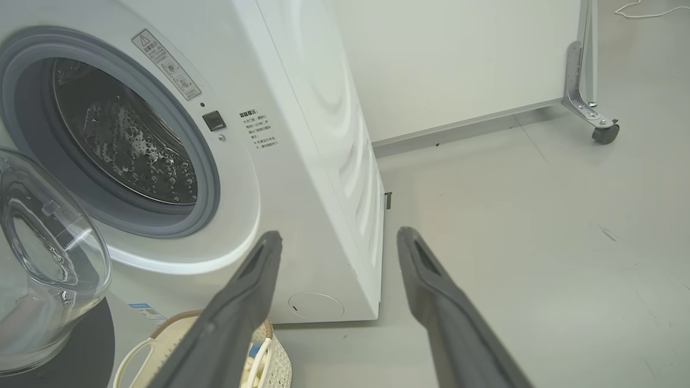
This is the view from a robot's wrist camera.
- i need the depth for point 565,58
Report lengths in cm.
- Approximately 81.9 centimetres.
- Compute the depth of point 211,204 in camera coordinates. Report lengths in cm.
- Roughly 44.2 centimetres.
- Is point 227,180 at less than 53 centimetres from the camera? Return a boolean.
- True
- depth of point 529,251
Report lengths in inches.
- About 23.7 inches.
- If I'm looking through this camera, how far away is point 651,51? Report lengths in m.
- That's 1.068 metres.
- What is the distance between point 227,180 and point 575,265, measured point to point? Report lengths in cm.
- Estimated: 63.6 centimetres.
